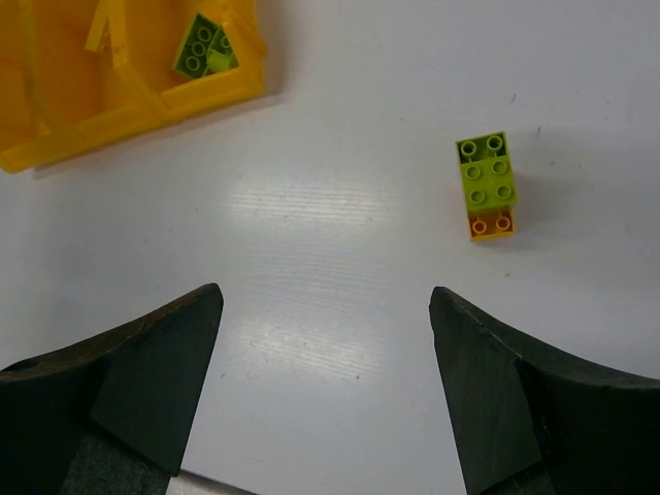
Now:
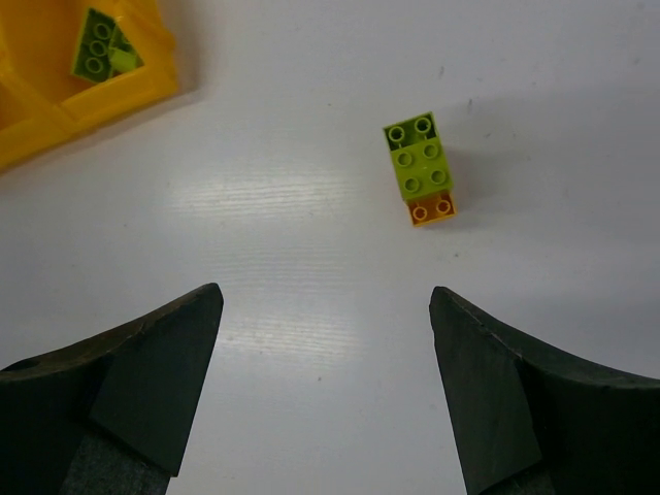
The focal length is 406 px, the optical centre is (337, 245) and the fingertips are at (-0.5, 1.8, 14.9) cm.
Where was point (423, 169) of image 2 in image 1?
[490, 183]
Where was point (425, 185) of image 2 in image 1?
[490, 198]
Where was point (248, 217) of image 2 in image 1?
[310, 214]
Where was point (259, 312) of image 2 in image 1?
[307, 307]
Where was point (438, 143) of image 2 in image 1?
[507, 161]
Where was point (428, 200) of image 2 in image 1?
[489, 215]
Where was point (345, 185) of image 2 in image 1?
[408, 195]
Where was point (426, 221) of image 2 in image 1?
[484, 235]
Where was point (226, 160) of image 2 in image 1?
[297, 160]
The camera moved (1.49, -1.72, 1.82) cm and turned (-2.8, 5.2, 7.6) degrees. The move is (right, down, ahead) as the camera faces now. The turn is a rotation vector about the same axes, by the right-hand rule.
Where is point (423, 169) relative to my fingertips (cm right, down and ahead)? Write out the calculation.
Match in image 1: (490, 183)
Lens distortion: small
Without the rotation = (490, 183) rotated by (2.8, -5.2, -7.6) degrees = (440, 148)
Disparity in y = 148 - 169 = -21 px
Pixels from centre = 148 - 245 = -97 px
Depth = (focal length * move down - pixels from centre * move ahead) / disparity = (406 * (-1.72) - (-97) * 1.82) / (-21) = (-698.32 - (-176.54)) / (-21) = -521.78 / (-21) = 24.8 cm
Right of the camera = (x - centre x) * depth / focal length = (423 - 337) * 24.8 / 406 = 5.3 cm
Down from the camera = (y - centre y) * depth / focal length = (169 - 245) * 24.8 / 406 = -4.6 cm
Offset = (right, down, depth) - fingertips = (5.3, -4.6, 24.8) - (-0.5, 1.8, 14.9) = (5.8, -6.4, 9.9) cm
If I closed now, would that point be between the fingertips? no
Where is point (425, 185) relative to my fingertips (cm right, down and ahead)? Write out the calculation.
Match in image 1: (490, 198)
Lens distortion: small
Without the rotation = (490, 198) rotated by (2.8, -5.2, -7.6) degrees = (442, 162)
Disparity in y = 162 - 185 = -23 px
Pixels from centre = 162 - 245 = -83 px
Depth = (focal length * move down - pixels from centre * move ahead) / disparity = (406 * (-1.72) - (-83) * 1.82) / (-23) = (-698.32 - (-151.06)) / (-23) = -547.26 / (-23) = 23.8 cm
Right of the camera = (x - centre x) * depth / focal length = (425 - 337) * 23.8 / 406 = 5.2 cm
Down from the camera = (y - centre y) * depth / focal length = (185 - 245) * 23.8 / 406 = -3.5 cm
Offset = (right, down, depth) - fingertips = (5.2, -3.5, 23.8) - (-0.5, 1.8, 14.9) = (5.7, -5.3, 8.9) cm
If I closed now, would that point be between the fingertips? no
